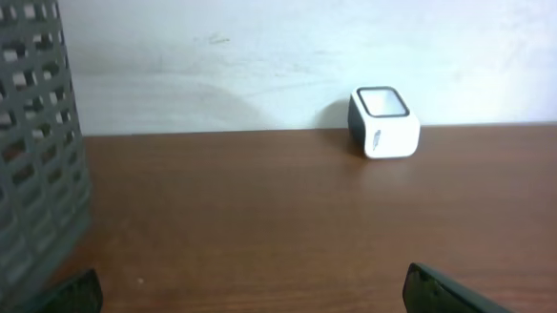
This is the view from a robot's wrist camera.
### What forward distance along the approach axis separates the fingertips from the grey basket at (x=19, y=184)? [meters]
0.152 m.

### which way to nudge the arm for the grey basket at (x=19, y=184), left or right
Left.

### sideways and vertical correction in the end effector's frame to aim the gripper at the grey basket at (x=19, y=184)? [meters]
Left by 0.194 m, then down by 0.048 m.

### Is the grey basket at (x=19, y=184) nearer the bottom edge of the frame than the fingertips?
No.

